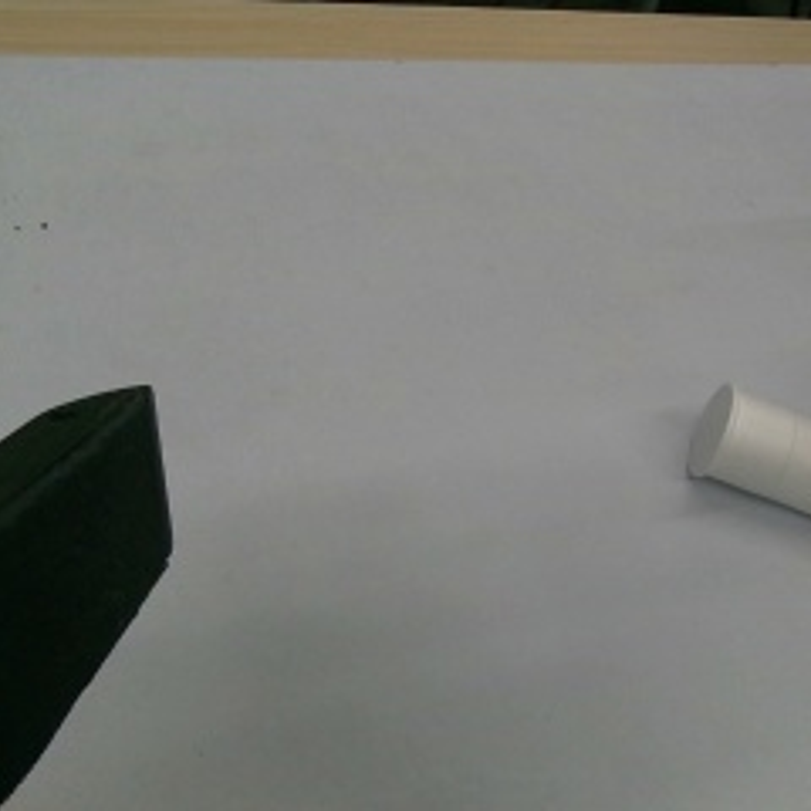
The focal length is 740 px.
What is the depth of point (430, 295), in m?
0.235
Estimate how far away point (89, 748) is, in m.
0.142
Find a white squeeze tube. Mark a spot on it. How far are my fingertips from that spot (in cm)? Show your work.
Where the fingertips would meet: pixel (535, 454), depth ≈ 11.4 cm
White squeeze tube: pixel (792, 461), depth ≈ 18.9 cm
Ahead = object depth - fingertip depth = 18.9 - 11.4 = 7.5 cm
Right of the fingertips ≈ 7.3 cm
Down from the fingertips ≈ 0.7 cm
Distance = sqrt(ahead^2 + right^2 + down^2) = sqrt(7.5^2 + 7.3^2 + 0.7^2) = 10.5 cm
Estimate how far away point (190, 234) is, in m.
0.234
